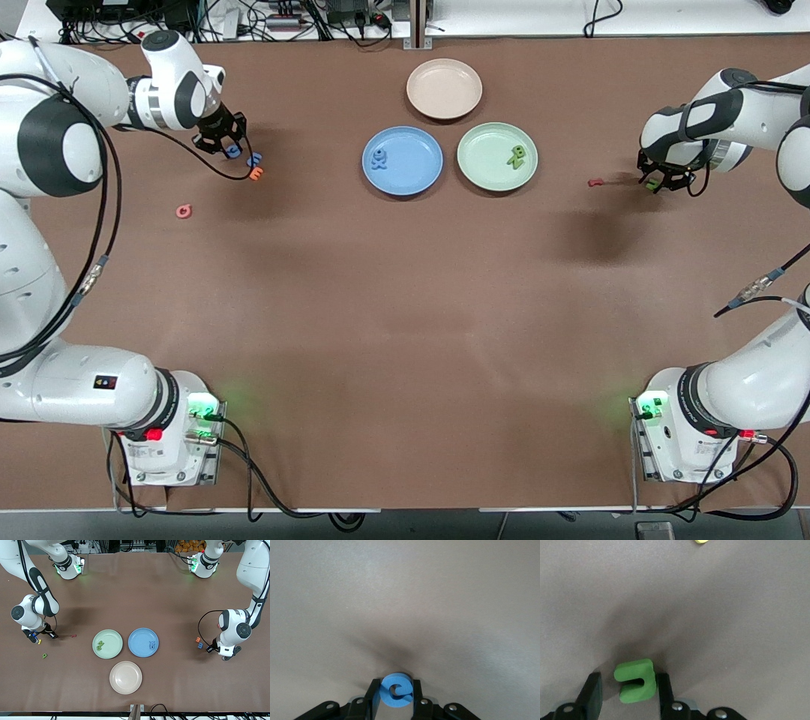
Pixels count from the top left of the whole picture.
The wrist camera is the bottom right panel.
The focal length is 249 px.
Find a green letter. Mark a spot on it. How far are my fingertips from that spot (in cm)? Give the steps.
Where the fingertips would meet: pixel (628, 686), depth ≈ 16.4 cm
Green letter: pixel (636, 682), depth ≈ 15.5 cm
Ahead = object depth - fingertip depth = 15.5 - 16.4 = -0.9 cm
Right of the fingertips ≈ 0.5 cm
Down from the fingertips ≈ -0.6 cm
Distance = √(ahead² + right² + down²) = √((-0.9)² + 0.5² + (-0.6)²) = 1.2 cm
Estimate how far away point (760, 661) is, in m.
0.154
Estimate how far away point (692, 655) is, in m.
0.153
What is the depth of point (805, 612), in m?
0.149
